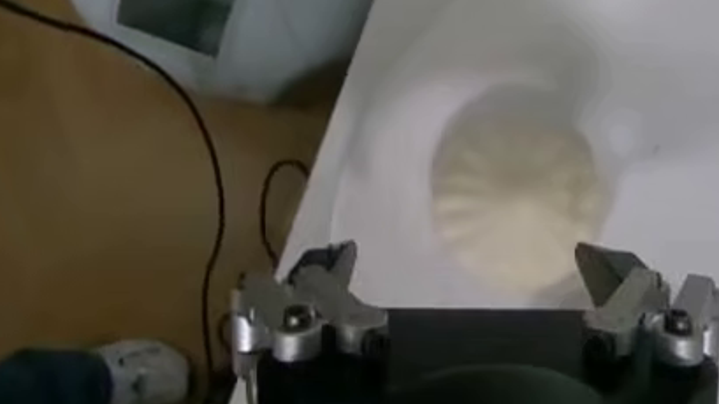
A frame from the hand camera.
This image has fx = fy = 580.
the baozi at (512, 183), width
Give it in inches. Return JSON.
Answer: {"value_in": 3.0}
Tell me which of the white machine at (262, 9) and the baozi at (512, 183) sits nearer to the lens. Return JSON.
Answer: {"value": "baozi"}
